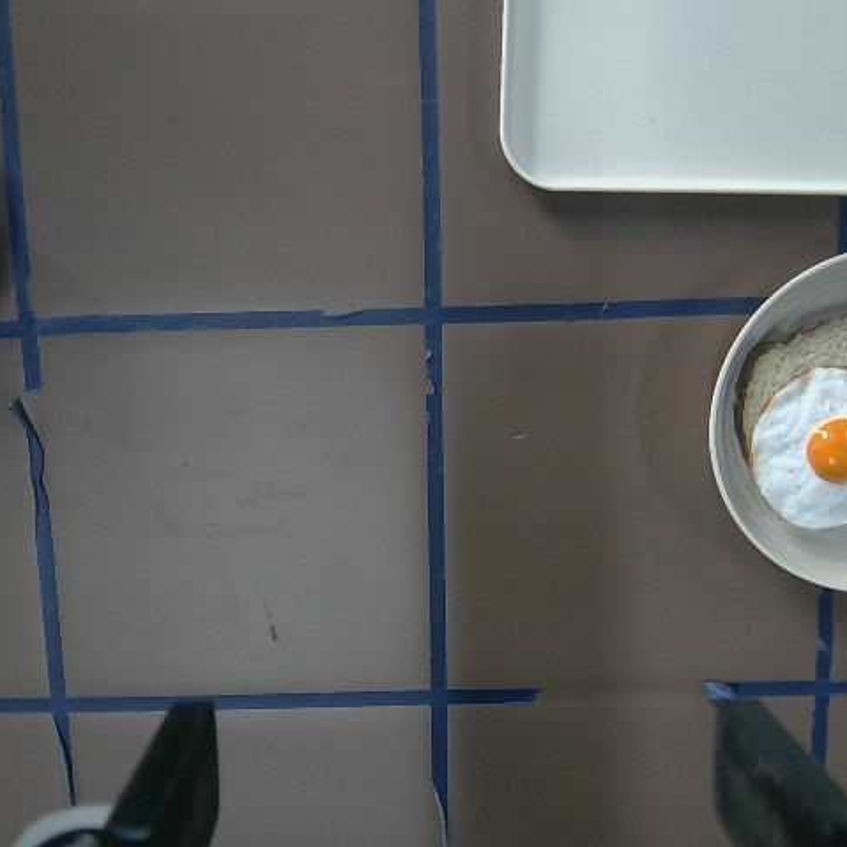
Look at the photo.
I'm teleoperating. How do I nudge the gripper in its own frame to get to the fried egg?
a. 22.9 centimetres to the right, 1.8 centimetres up, 30.3 centimetres forward
b. 22.9 centimetres to the left, 1.8 centimetres up, 30.3 centimetres forward
Answer: a
